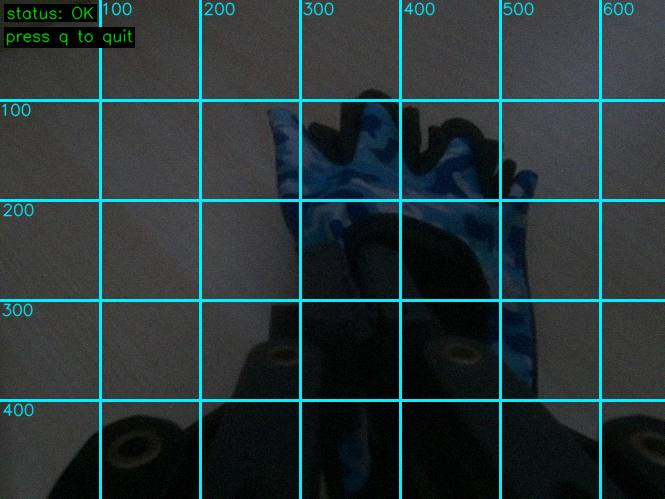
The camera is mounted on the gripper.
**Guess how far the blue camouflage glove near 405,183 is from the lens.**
12.5 centimetres

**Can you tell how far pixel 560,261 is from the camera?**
16.4 centimetres

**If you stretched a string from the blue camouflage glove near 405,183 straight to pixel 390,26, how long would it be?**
12.4 centimetres

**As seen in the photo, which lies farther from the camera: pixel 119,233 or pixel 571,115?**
Pixel 571,115

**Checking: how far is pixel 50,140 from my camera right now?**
17.7 centimetres

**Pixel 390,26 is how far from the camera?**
21.6 centimetres

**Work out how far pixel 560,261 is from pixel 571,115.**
6.9 centimetres

